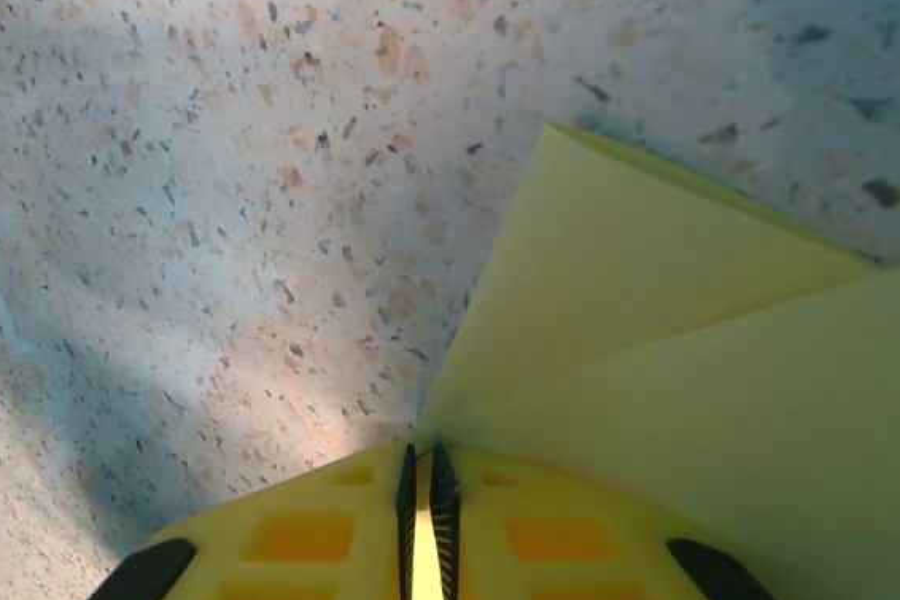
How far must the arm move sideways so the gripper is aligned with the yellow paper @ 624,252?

Maybe 2.0 centimeters to the right.

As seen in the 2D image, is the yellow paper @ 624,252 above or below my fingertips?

In the 2D image, the yellow paper @ 624,252 is above the fingertips.

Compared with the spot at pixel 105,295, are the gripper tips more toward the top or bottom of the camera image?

The gripper tips are nearer the bottom of the camera image than the spot at pixel 105,295.

